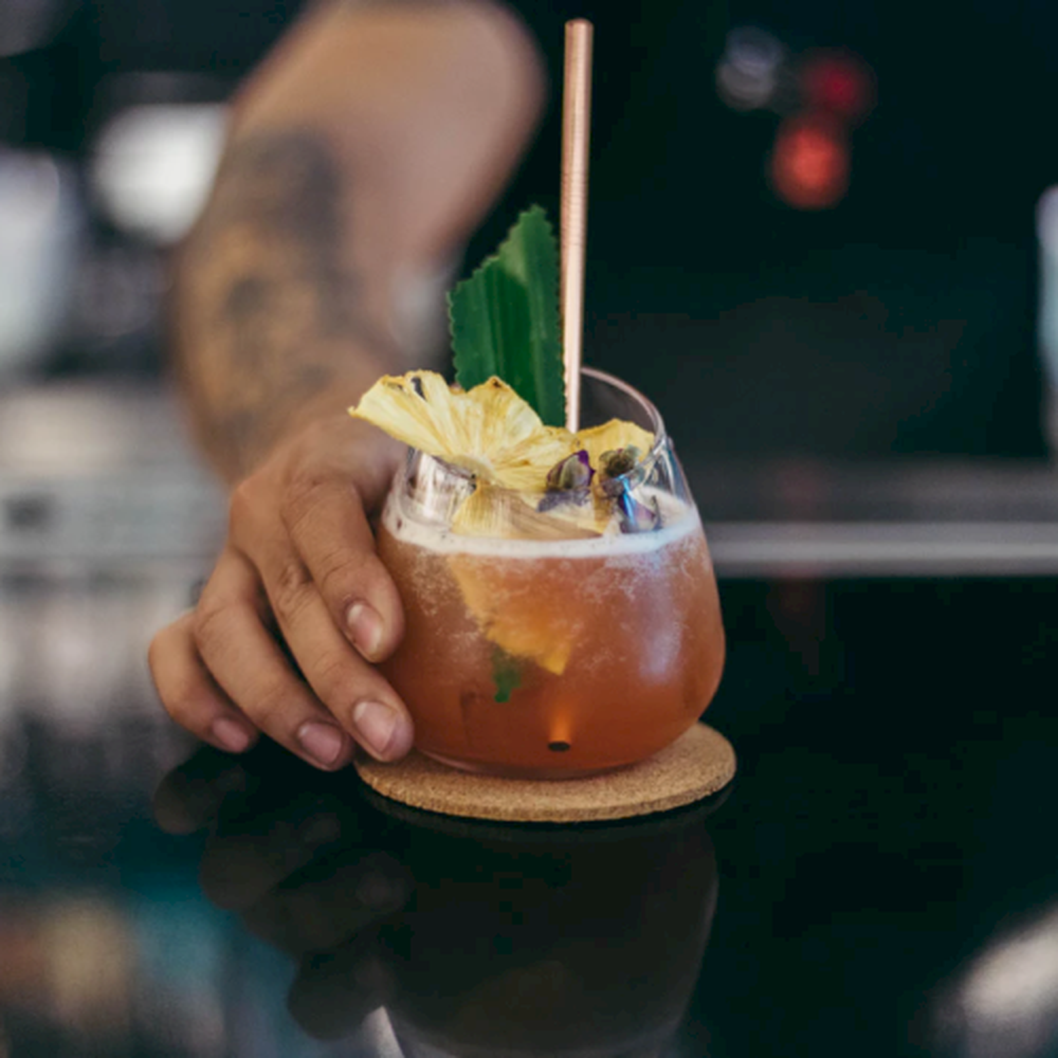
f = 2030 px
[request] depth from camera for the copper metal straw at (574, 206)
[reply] 56.4 centimetres.
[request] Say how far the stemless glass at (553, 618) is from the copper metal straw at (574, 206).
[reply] 11.7 centimetres.
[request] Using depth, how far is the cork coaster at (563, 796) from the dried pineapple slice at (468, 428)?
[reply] 10.1 centimetres.
